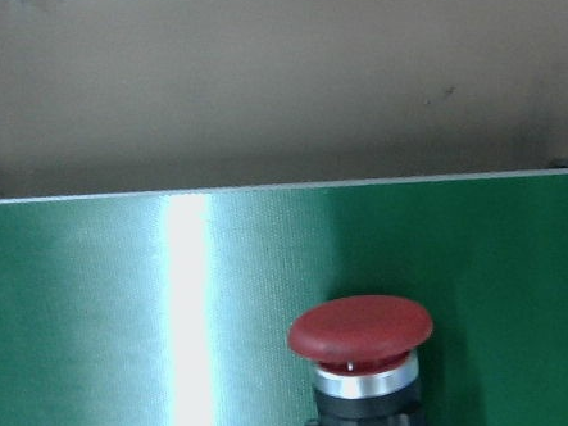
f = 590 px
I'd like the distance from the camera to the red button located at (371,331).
0.158 meters
